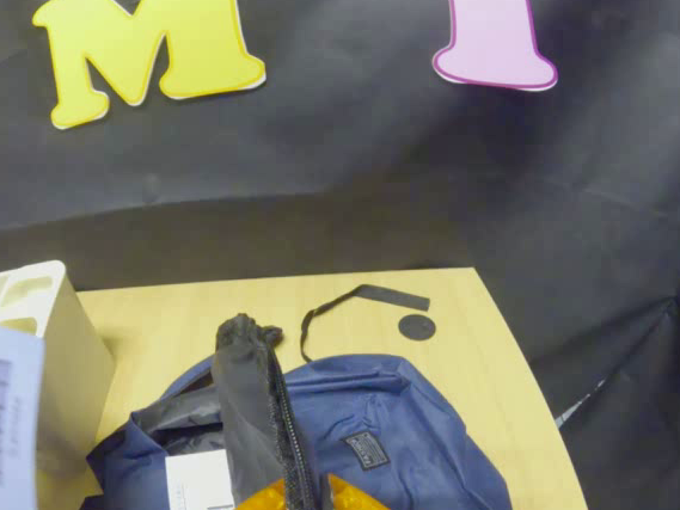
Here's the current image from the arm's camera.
What distance is point (545, 499) from the camera at? In cm, please. Format: JSON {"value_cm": 30.5}
whats closer to the camera point (329, 204) or point (306, 116)
Format: JSON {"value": "point (306, 116)"}
Measure the straight-line distance from point (545, 499) to point (68, 495). In cm, please. Format: JSON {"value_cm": 57.2}
Is the separation between point (84, 296) and the camera under 40cm? Format: JSON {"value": false}
Point (68, 495) or point (528, 118): which one is nearer the camera? Format: JSON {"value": "point (68, 495)"}
i need the depth for point (72, 342)
In cm, please. Format: JSON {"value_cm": 40.6}
Next, the distance between point (329, 204) and point (72, 342). In cm, please. Format: JSON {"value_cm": 42.3}
